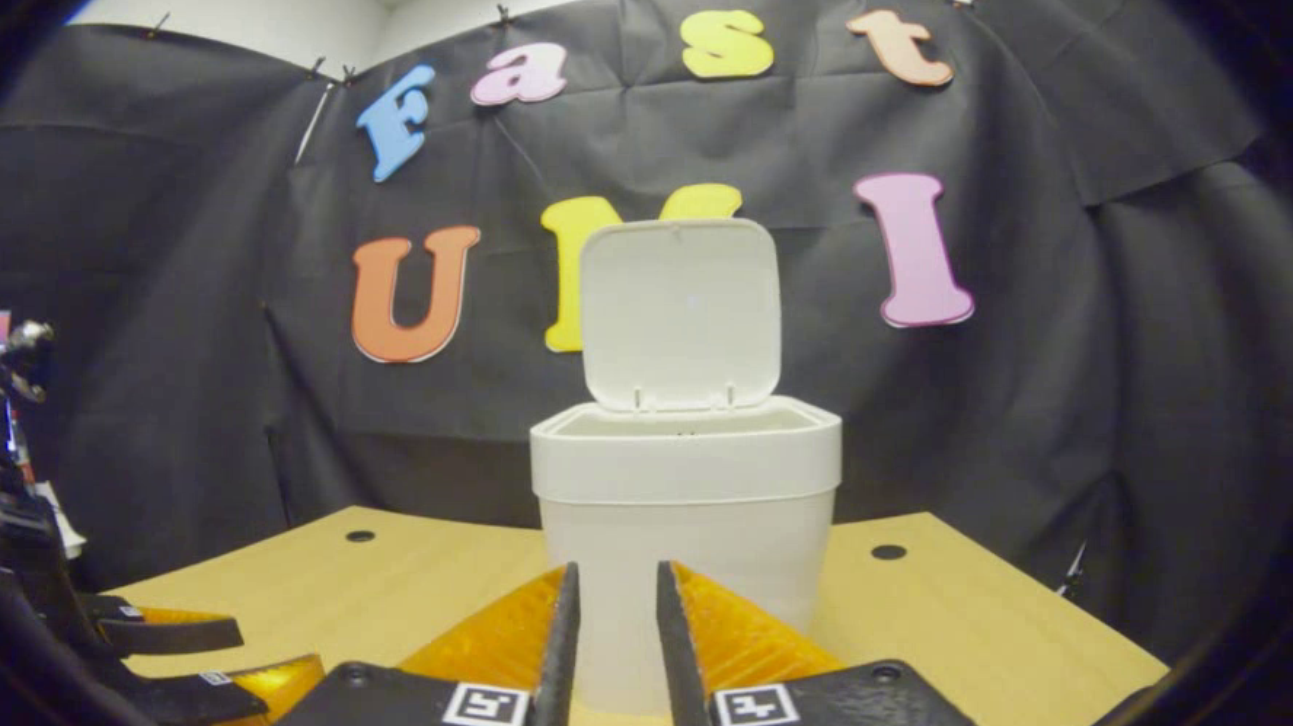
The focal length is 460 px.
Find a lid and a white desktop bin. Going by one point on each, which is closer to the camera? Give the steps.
Lid: pixel (679, 277), depth ~ 42.6 cm
White desktop bin: pixel (685, 466), depth ~ 24.9 cm
Depths: 24.9 < 42.6
Closer: white desktop bin
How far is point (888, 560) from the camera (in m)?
0.518
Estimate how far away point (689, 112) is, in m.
0.751
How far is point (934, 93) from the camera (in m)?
0.592
